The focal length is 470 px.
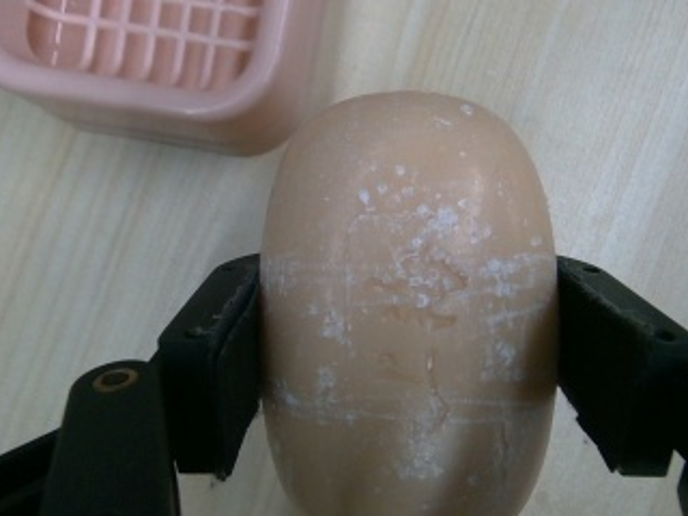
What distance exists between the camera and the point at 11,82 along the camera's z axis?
0.119 m

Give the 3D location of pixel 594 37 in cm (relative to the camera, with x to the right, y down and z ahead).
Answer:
(7.8, -6.9, 14.1)

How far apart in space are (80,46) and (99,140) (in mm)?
28

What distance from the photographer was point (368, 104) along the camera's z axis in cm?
8.4

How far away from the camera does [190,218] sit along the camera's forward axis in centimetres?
14.8

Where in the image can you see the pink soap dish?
(132, 65)

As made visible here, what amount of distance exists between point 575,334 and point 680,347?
0.020m

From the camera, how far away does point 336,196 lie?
0.251 ft

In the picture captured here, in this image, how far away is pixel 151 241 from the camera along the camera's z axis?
0.488ft

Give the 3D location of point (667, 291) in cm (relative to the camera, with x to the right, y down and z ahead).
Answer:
(10.0, 1.0, 14.0)

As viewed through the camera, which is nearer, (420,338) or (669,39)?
(420,338)

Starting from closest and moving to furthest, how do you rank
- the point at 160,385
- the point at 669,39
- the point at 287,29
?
the point at 160,385, the point at 287,29, the point at 669,39

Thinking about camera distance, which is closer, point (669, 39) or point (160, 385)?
point (160, 385)

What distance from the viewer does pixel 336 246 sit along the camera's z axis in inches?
2.97

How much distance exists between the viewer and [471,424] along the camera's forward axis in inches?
2.92

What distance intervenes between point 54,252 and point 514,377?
0.143 meters

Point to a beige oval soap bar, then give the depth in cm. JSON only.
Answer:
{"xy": [413, 312], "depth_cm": 7.3}

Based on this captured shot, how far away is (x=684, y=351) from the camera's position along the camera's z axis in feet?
0.208

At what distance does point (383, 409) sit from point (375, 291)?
0.74 inches
